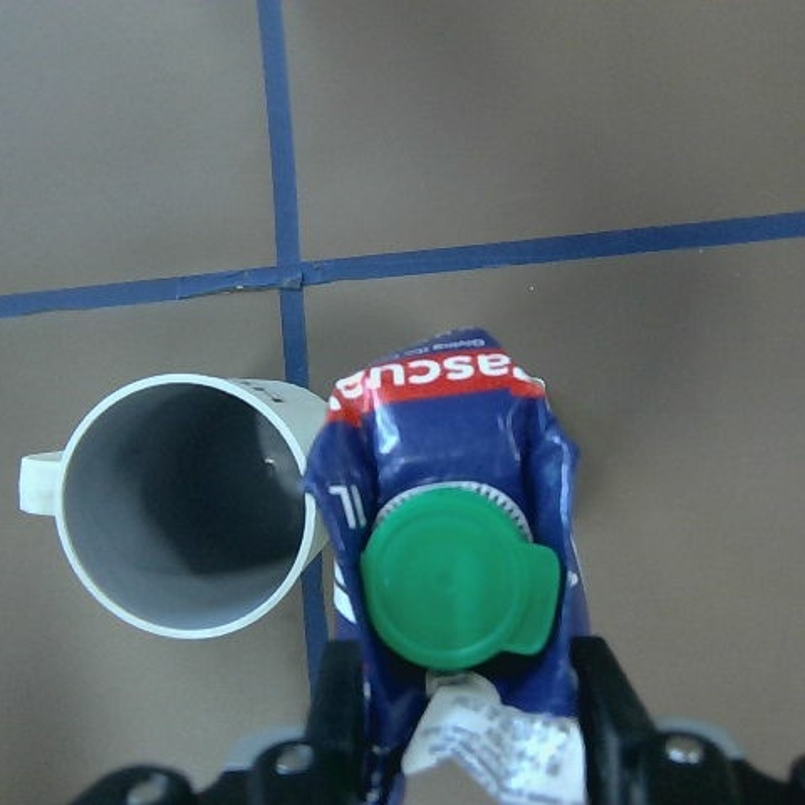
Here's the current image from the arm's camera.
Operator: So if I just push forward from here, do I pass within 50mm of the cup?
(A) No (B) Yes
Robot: (A) No
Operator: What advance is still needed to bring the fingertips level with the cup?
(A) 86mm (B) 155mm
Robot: (B) 155mm
